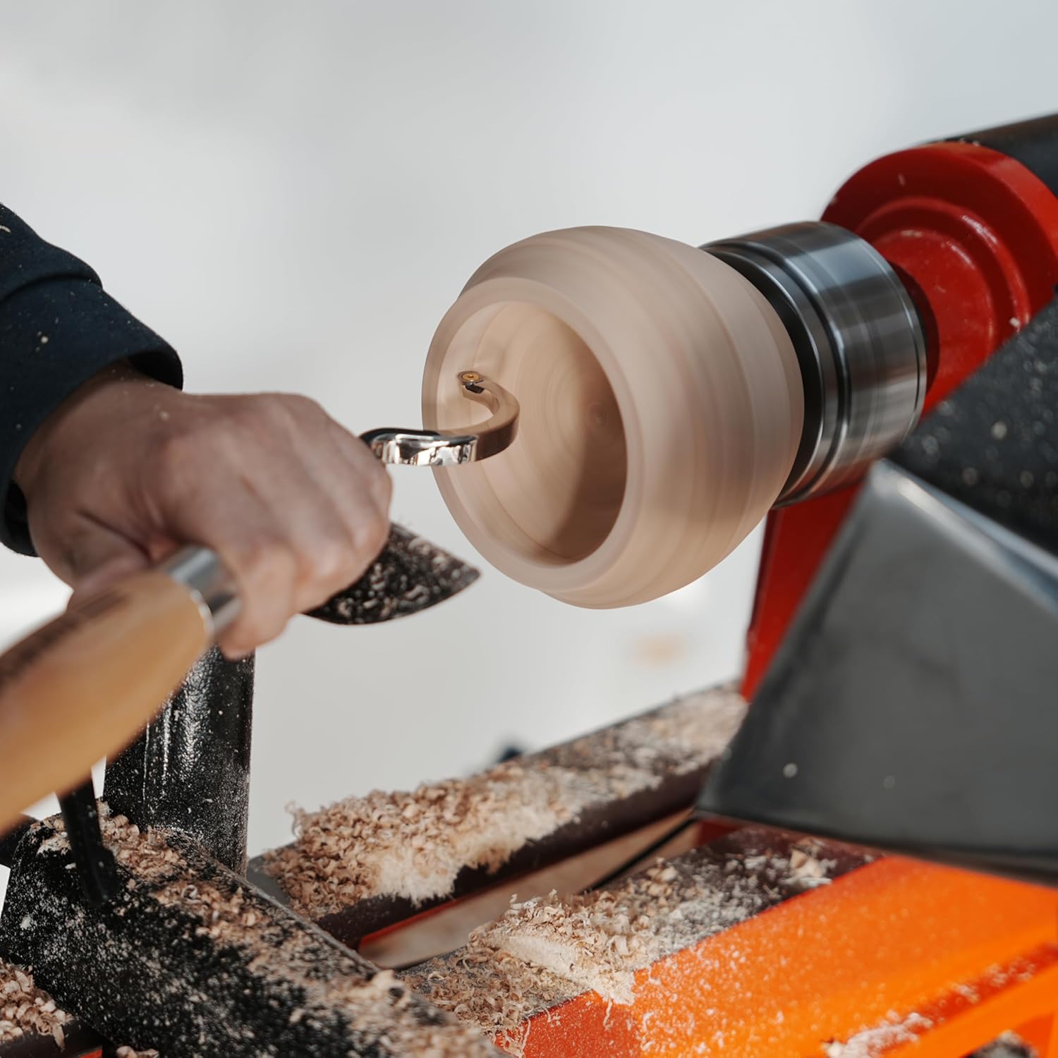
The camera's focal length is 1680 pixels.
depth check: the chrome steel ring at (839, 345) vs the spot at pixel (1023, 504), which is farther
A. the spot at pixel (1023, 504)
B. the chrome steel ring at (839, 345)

B

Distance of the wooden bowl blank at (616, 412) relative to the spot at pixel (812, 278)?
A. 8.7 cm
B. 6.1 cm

A

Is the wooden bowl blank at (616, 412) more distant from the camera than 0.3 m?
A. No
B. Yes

B

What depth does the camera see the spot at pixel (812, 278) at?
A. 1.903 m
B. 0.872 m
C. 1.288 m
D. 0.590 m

D

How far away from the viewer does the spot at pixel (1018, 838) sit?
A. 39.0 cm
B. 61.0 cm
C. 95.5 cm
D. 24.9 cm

A

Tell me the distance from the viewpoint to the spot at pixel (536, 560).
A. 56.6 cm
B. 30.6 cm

A

